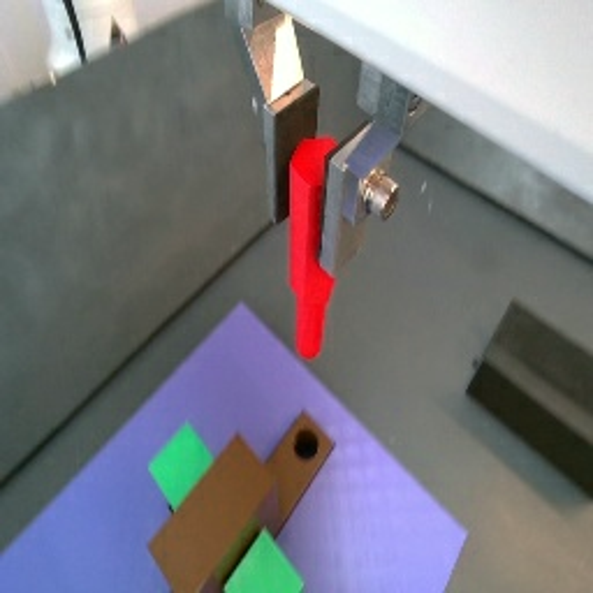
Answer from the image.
The spot at pixel (82, 346) has a depth from the camera of 35 centimetres.
How much farther the spot at pixel (77, 144) is than the spot at pixel (140, 499) from the camera: 9 centimetres.
Comparing the spot at pixel (260, 478) with the spot at pixel (540, 251), the object at greater depth is the spot at pixel (540, 251).
The segment joining the spot at pixel (260, 478) and the spot at pixel (82, 346) has a length of 25 centimetres.
